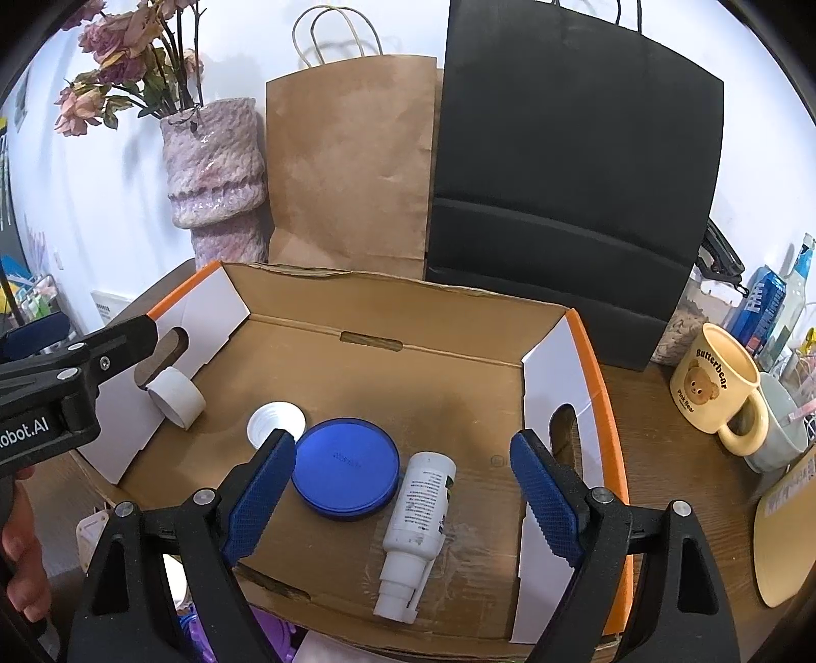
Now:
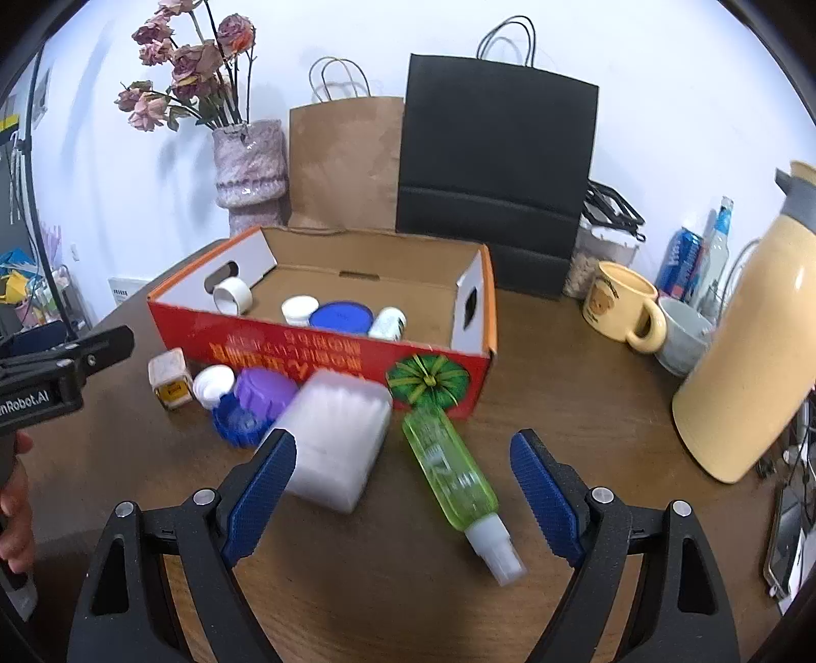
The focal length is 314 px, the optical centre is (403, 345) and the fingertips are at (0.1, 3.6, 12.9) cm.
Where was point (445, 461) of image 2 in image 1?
out of view
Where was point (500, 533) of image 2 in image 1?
out of view
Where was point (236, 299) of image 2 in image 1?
[175, 409]
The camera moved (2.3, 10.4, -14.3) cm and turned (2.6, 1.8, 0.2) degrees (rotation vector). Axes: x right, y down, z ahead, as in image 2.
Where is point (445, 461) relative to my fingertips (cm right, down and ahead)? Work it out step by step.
In image 1: out of view, so can't triangulate
Depth by eye ≈ 17.7 cm
Right of the camera ≈ 2.5 cm
Down from the camera ≈ 6.9 cm
Offset = (right, down, depth) - fingertips = (2.5, 6.9, 17.7) - (0.1, 3.6, 12.9) = (2.4, 3.3, 4.8) cm
Between the fingers? no
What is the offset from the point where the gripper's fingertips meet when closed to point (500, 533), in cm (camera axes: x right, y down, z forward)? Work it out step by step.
In image 1: out of view, so can't triangulate
Depth by eye ≈ 14.3 cm
Right of the camera ≈ 5.3 cm
Down from the camera ≈ 10.2 cm
Offset = (right, down, depth) - fingertips = (5.3, 10.2, 14.3) - (0.1, 3.6, 12.9) = (5.2, 6.6, 1.4) cm
Between the fingers? no
